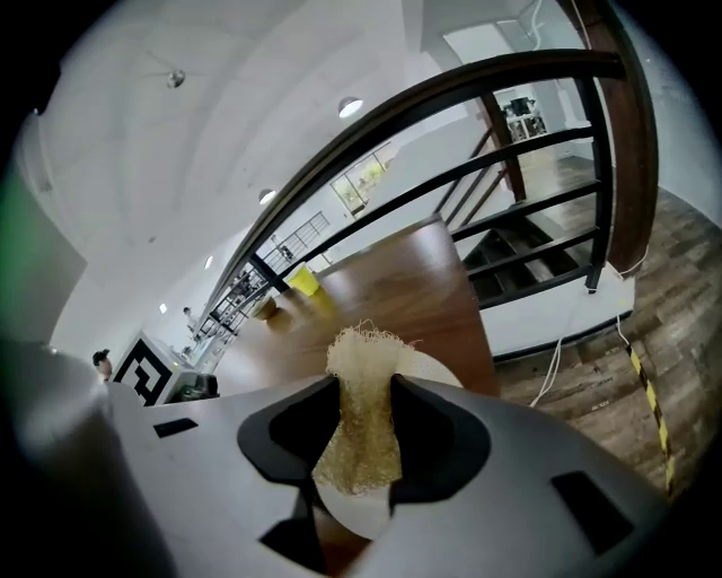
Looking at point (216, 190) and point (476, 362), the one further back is point (216, 190).
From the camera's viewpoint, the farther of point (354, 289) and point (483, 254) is point (483, 254).
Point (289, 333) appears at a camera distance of 37.8 centimetres.
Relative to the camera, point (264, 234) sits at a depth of 57.6 centimetres.
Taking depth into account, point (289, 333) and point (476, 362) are 37.3 centimetres apart.
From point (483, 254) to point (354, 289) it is 196.2 centimetres.
